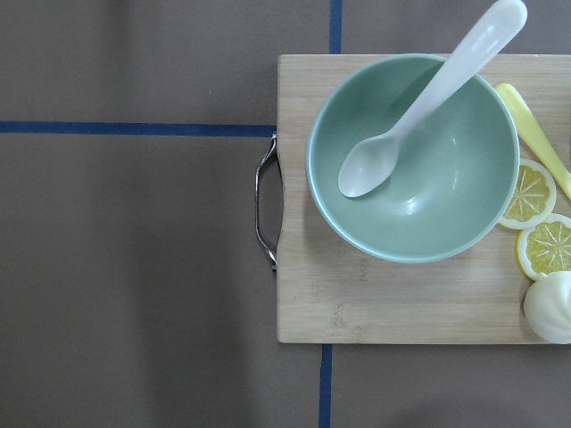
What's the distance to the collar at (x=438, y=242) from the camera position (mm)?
No collar in view, so I can't say.
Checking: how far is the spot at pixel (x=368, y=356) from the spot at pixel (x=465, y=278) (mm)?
105 mm
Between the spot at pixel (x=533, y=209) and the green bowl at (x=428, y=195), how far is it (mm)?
96 mm
